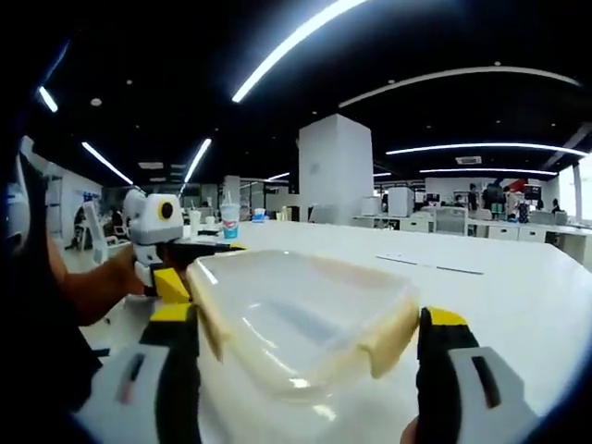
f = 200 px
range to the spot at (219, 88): 2290mm
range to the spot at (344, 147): 3114mm
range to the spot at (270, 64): 1691mm
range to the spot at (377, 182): 5531mm
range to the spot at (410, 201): 2414mm
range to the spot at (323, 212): 2067mm
